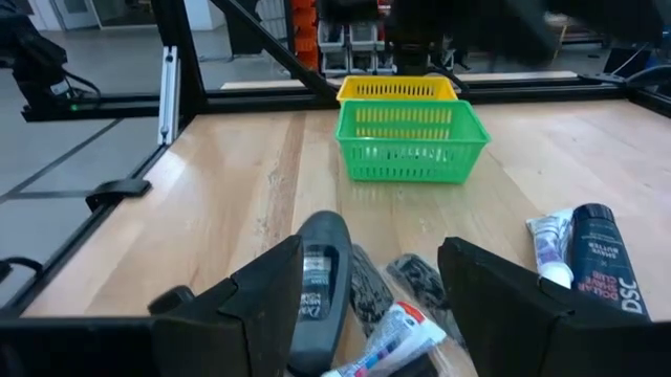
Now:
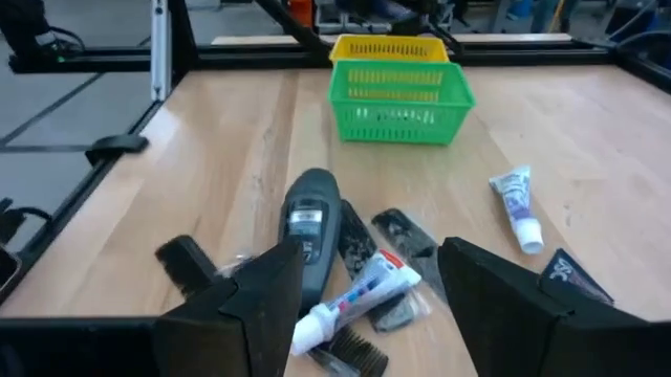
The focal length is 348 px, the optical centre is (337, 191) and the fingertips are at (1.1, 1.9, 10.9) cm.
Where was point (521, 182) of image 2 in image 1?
[559, 224]
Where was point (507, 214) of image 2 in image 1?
[535, 256]
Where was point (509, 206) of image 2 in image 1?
[537, 248]
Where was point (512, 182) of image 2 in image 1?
[546, 223]
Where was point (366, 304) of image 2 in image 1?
[386, 369]
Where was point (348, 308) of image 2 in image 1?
[366, 375]
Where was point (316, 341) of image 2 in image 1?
out of view
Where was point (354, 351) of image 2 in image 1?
out of view
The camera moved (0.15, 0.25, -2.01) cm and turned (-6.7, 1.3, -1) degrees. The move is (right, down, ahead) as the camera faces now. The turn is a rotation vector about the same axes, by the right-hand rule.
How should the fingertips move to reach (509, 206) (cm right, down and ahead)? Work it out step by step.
Same point in image 1: (537, 248)
Lens distortion: small
Without the rotation = (537, 248) rotated by (6.7, -1.3, 1) degrees = (524, 210)
Parallax in x = 524 − 509 = 15 px
Pixels from centre = 524 − 337 = 187 px
Depth = (focal length × move right − pixels from centre × move ahead) / parallax = (348 × 0.15 − 187 × (-2.01)) / 15 = (52.2 − (-375.87)) / 15 = 428.07 / 15 = 28.5 cm
Right of the camera = (x − centre x) × depth / focal length = (509 − 337) × 28.5 / 348 = 14.1 cm
Down from the camera = (y − centre y) × depth / focal length = (206 − 191) × 28.5 / 348 = 1.2 cm
Offset = (right, down, depth) − fingertips = (14.1, 1.2, 28.5) − (1.1, 1.9, 10.9) = (13.0, -0.7, 17.6) cm
Between the fingers? no
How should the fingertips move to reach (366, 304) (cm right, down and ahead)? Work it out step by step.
Same point in image 1: (386, 369)
Lens distortion: small
Without the rotation = (386, 369) rotated by (6.7, -1.3, 1) degrees = (373, 321)
Parallax in y = 321 − 304 = 17 px
Pixels from centre = 321 − 191 = 130 px
Depth = (focal length × move down − pixels from centre × move ahead) / parallax = (348 × 0.25 − 130 × (-2.01)) / 17 = (87 − (-261.3)) / 17 = 348.3 / 17 = 20.5 cm
Right of the camera = (x − centre x) × depth / focal length = (366 − 337) × 20.5 / 348 = 1.7 cm
Down from the camera = (y − centre y) × depth / focal length = (304 − 191) × 20.5 / 348 = 6.7 cm
Offset = (right, down, depth) − fingertips = (1.7, 6.7, 20.5) − (1.1, 1.9, 10.9) = (0.6, 4.8, 9.6) cm
Between the fingers? no
